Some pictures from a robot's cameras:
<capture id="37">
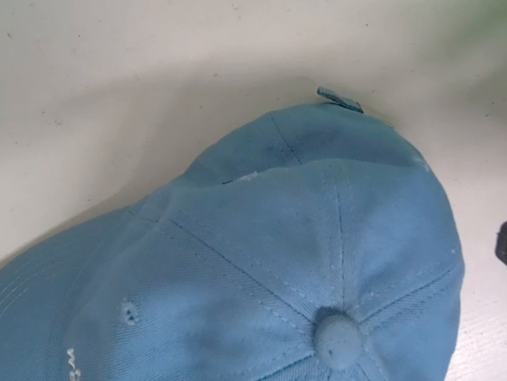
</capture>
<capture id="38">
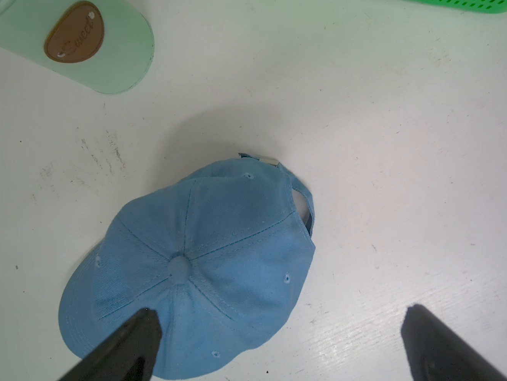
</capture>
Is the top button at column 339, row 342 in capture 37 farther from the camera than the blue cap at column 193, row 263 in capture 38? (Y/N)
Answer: N.
